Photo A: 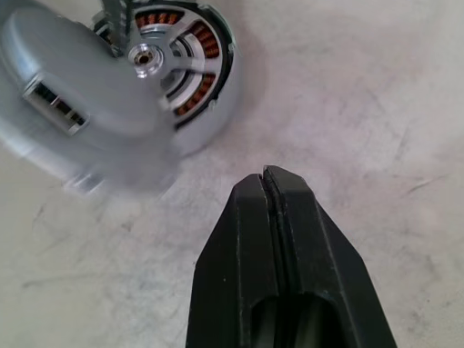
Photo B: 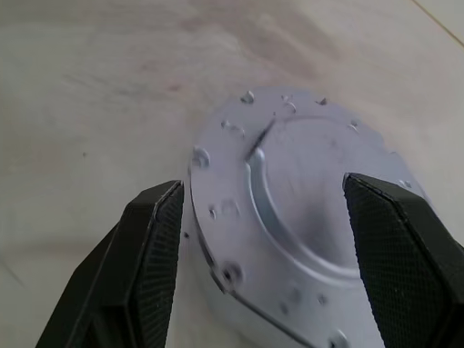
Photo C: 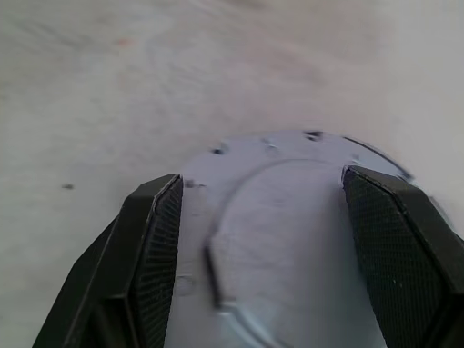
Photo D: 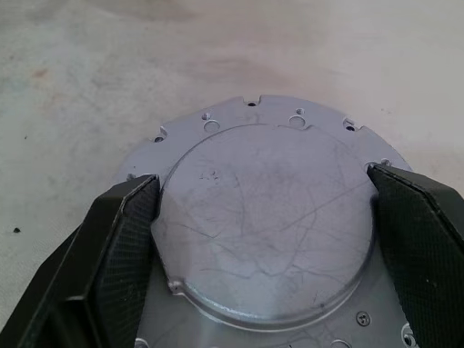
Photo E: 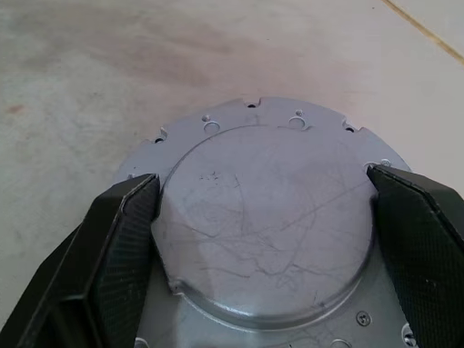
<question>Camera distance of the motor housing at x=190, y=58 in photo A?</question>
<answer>Roughly 0.193 m from the viewpoint.</answer>
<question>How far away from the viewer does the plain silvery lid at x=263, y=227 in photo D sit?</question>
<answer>It's 0.092 m away.</answer>
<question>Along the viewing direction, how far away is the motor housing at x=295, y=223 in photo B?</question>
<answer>Somewhere near 0.104 m.</answer>
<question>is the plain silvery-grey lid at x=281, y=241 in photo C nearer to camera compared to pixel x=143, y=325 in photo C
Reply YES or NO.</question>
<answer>NO</answer>
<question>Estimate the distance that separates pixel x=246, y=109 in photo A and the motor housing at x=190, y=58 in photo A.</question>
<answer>Straight line: 0.042 m.</answer>
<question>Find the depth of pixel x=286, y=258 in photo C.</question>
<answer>Looks like 0.091 m.</answer>
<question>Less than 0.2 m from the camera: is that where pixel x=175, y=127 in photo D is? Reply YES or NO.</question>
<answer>YES</answer>
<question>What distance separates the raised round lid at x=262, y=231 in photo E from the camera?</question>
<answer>About 0.090 m.</answer>
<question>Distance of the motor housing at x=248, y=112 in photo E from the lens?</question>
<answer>0.116 m.</answer>
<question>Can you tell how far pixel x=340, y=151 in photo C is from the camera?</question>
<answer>About 0.114 m from the camera.</answer>
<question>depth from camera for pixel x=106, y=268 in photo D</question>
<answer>Pixel x=106, y=268 in photo D sits about 0.063 m away.</answer>
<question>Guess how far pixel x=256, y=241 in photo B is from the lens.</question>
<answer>It's about 0.102 m away.</answer>
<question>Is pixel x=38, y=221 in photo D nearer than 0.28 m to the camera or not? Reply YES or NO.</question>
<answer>YES</answer>
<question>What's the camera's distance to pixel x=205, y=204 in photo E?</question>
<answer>It's 0.095 m away.</answer>
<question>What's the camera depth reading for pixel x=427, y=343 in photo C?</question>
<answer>Approximately 0.063 m.</answer>
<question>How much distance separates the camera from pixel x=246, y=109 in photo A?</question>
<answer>It's 0.205 m away.</answer>
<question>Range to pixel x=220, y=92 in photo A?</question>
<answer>About 0.183 m from the camera.</answer>
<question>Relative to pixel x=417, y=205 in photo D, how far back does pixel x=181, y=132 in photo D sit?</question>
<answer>Roughly 0.037 m farther from the camera.</answer>
